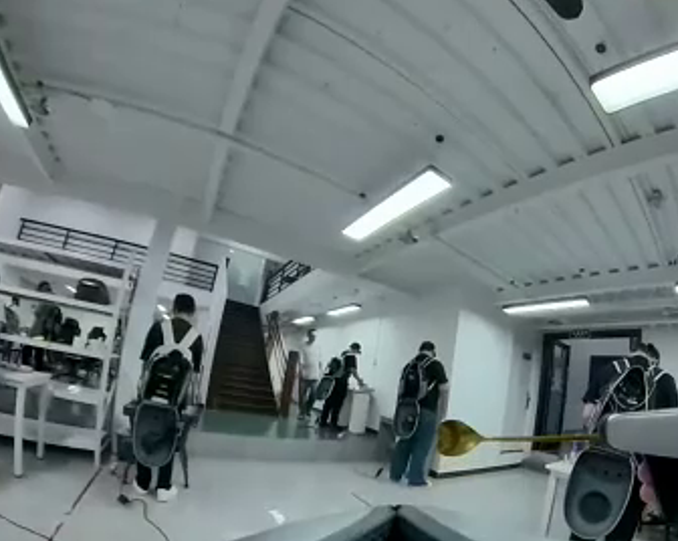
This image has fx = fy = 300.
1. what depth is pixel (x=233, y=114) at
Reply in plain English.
That's 2.08 metres.
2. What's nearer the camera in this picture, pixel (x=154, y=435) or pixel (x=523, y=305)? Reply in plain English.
Should be pixel (x=154, y=435).
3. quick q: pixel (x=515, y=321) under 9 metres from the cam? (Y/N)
Y.
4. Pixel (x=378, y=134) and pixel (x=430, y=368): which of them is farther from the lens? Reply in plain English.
Pixel (x=430, y=368) is further.
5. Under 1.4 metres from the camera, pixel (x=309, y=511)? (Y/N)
N.
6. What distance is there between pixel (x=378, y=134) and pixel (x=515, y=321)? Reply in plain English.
Somewhere around 4.05 metres.
